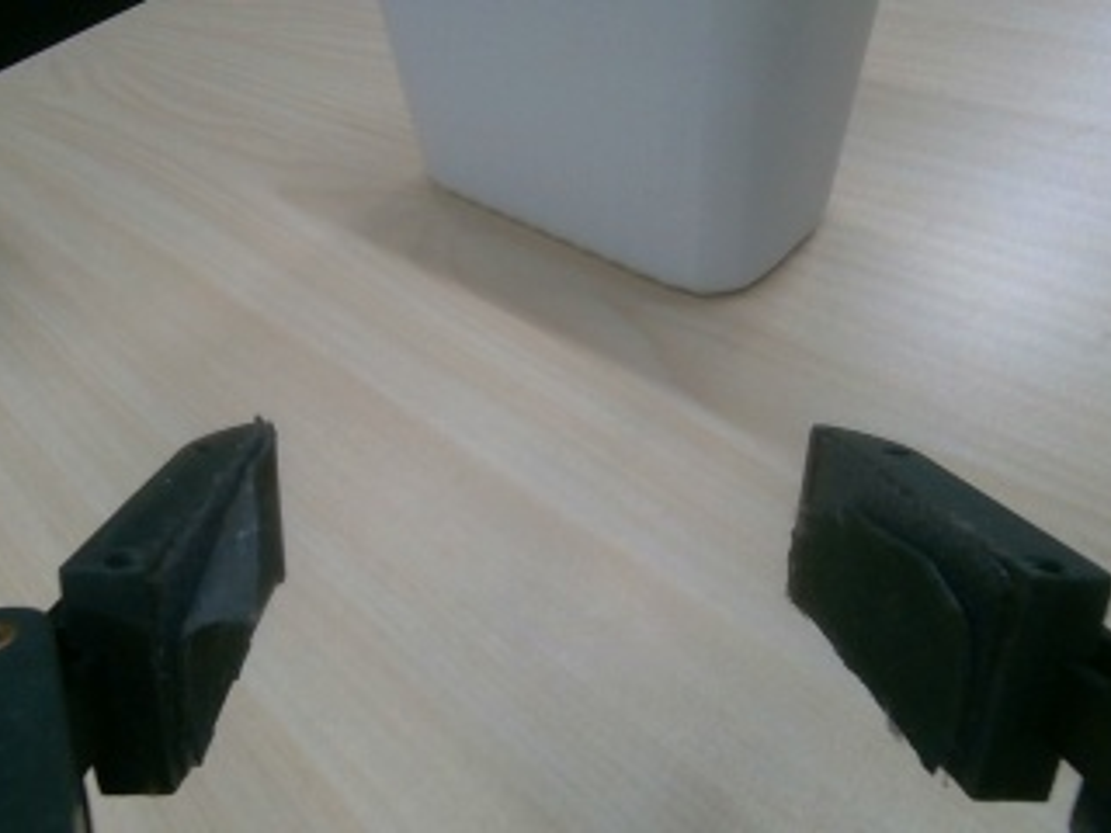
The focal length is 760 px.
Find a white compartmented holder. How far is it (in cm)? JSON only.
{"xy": [633, 119], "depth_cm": 19.6}
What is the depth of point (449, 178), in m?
0.279
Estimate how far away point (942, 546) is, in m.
0.073
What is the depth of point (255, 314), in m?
0.263
